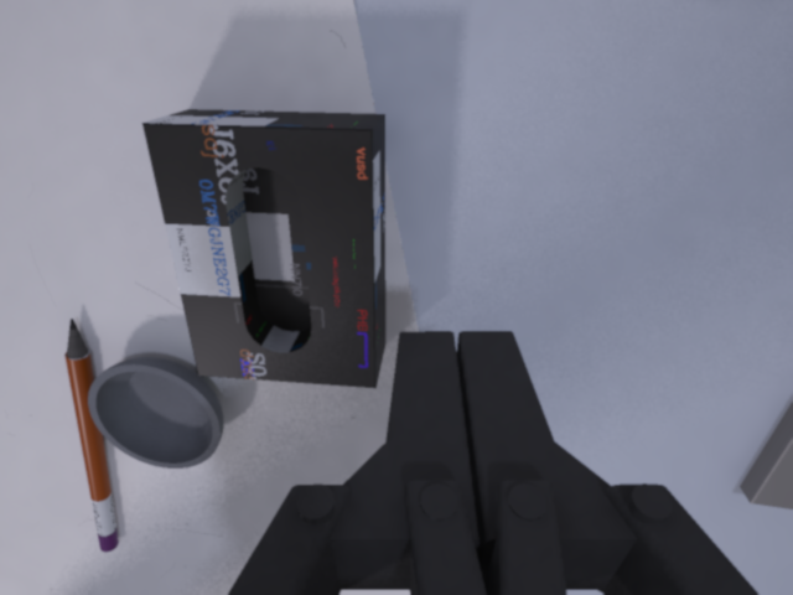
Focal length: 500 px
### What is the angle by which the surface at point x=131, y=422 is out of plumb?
36°.

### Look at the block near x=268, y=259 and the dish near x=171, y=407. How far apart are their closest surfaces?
0.6 in.

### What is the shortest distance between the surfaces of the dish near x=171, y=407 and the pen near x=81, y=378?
0.3 in.

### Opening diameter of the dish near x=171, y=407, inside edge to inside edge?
1.8 in.

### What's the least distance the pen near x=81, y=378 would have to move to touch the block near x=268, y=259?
2.3 in.

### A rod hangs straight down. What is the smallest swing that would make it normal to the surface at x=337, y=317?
0°.

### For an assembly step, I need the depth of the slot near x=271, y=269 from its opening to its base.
0.5 in.

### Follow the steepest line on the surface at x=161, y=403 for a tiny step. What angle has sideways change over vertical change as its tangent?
90°.

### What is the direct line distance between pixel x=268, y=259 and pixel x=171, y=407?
3.6 in.

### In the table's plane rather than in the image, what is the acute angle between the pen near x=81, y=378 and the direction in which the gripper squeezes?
79°.

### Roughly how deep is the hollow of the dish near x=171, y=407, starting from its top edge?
0.5 in.

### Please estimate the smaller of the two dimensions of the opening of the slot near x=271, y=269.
0.8 in.

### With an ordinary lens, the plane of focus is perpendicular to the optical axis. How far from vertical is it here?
61°.

